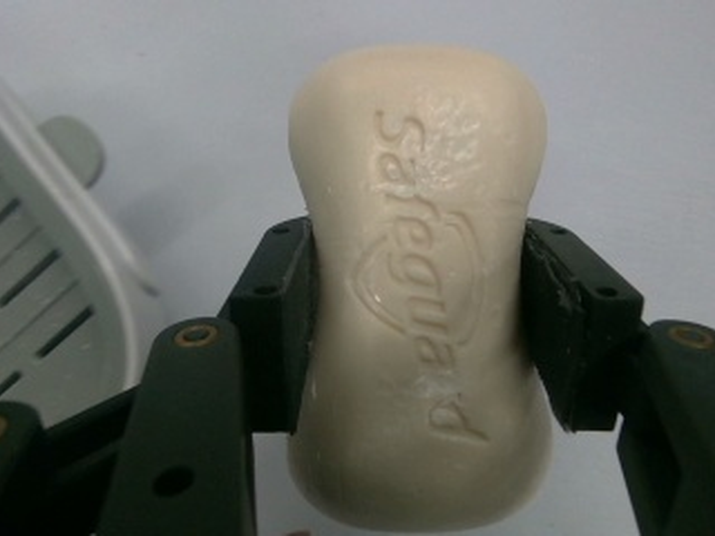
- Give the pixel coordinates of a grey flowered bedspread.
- no grey flowered bedspread in view
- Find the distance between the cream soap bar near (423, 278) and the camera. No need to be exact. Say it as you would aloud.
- eight centimetres
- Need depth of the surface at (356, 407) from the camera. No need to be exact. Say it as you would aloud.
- eight centimetres
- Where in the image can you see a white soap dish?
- (5, 291)
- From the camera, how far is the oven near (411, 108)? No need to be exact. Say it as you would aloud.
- oven not visible
